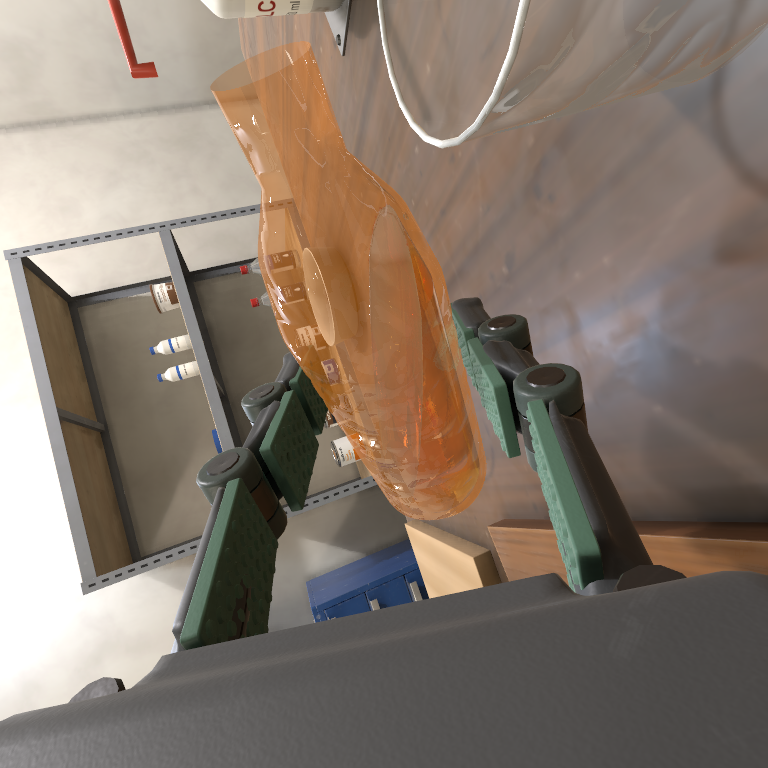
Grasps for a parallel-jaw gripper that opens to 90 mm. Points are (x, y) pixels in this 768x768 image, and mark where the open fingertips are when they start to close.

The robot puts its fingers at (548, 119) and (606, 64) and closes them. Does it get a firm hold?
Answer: No

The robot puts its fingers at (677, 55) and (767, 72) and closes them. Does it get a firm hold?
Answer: Yes

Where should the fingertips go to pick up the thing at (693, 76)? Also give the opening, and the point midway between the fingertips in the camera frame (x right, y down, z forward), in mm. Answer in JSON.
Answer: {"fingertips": [[704, 19], [737, 108]], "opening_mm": 26, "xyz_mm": [91, -87, 121]}

